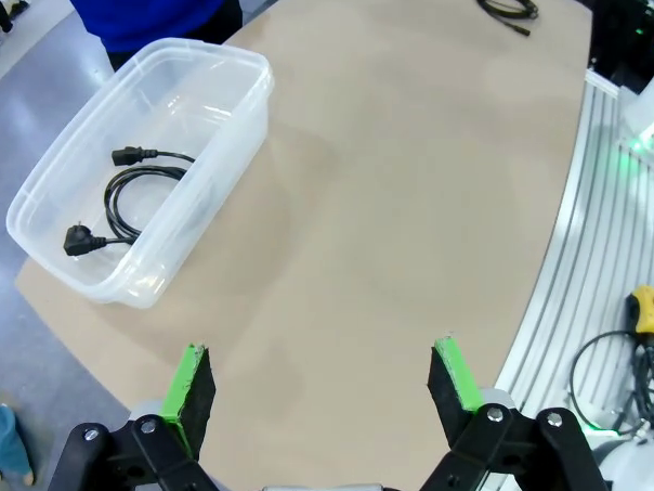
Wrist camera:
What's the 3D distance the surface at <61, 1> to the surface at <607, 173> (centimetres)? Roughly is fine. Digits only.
406
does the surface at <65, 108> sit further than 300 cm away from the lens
no
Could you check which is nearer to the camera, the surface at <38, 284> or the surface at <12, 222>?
surface at <12, 222>
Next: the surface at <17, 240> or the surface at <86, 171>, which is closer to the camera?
surface at <17, 240>
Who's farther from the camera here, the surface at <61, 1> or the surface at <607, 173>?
surface at <61, 1>
